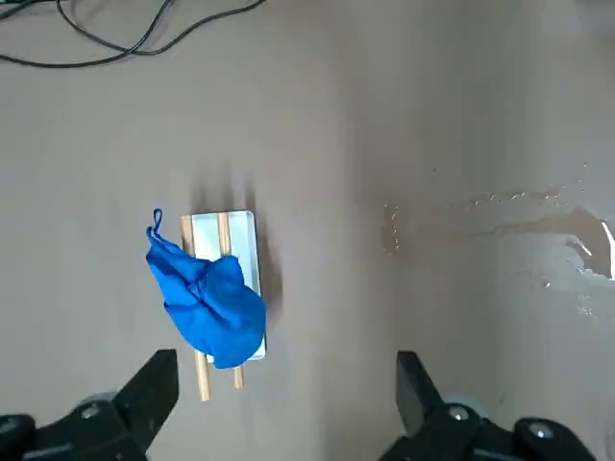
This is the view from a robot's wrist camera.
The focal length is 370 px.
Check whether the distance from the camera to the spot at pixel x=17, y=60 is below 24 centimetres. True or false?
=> false
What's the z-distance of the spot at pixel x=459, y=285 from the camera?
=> 60.1 centimetres
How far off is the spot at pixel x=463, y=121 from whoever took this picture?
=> 58.5 centimetres
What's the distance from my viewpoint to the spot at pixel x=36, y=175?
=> 58.7 centimetres
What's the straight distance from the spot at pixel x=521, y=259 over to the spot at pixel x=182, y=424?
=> 61.8 centimetres
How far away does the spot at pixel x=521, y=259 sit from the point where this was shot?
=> 59.9 centimetres
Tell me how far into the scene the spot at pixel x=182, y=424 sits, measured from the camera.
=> 61.3 centimetres
